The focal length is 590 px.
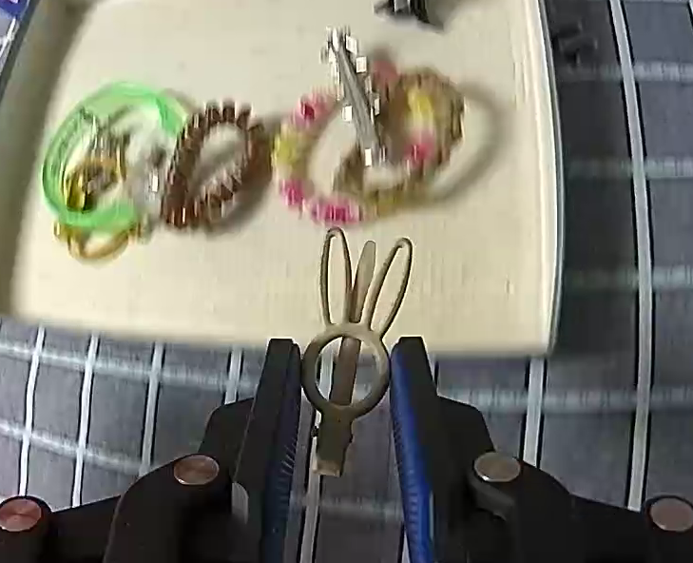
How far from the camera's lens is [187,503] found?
7.3 centimetres

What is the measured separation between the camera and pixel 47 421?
262 millimetres

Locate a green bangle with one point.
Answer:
(105, 153)

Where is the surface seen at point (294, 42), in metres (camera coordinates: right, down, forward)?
(-0.025, -0.113, 0.261)

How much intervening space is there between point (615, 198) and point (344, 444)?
5.71 inches

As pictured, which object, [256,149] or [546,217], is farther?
[256,149]

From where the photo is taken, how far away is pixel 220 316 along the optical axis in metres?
0.242

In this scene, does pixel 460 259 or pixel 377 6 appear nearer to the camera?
pixel 460 259

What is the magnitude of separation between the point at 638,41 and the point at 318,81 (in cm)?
14.4

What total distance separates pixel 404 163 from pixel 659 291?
109mm

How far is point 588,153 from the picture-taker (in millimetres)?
210

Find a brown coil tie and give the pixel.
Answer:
[214, 177]

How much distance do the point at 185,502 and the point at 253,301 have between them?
0.548 ft

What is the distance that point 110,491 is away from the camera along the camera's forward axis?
242 mm

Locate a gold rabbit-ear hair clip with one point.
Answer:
[356,315]

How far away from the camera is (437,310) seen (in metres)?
0.215

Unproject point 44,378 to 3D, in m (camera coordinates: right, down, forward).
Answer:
(-0.152, 0.052, 0.267)

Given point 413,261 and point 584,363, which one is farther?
point 413,261

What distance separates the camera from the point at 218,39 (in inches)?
10.87

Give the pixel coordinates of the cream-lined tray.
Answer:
(33,39)

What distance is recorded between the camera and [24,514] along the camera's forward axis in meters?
0.066
